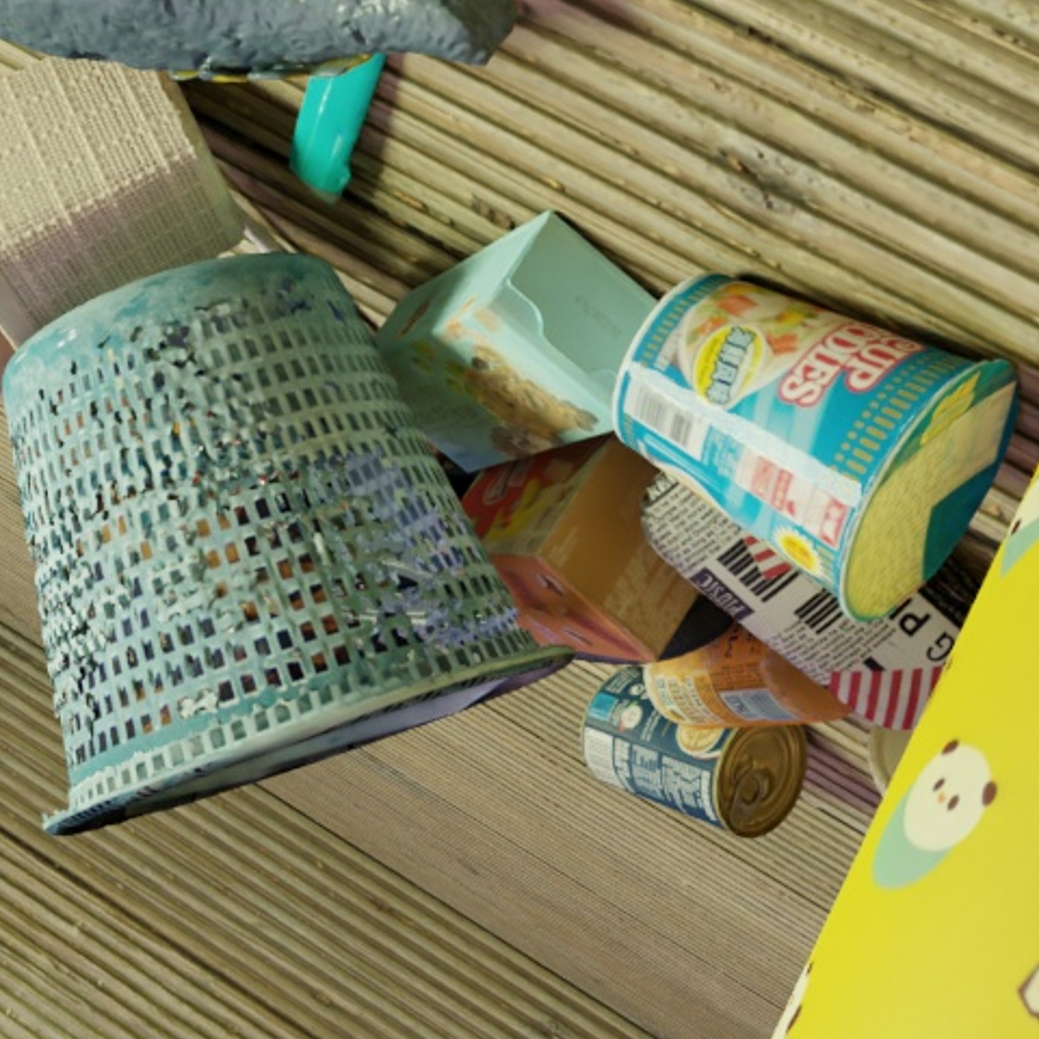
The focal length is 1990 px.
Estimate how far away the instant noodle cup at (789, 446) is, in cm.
68.5
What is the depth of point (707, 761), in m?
1.109
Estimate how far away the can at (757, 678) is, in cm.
98.3
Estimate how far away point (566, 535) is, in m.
0.841
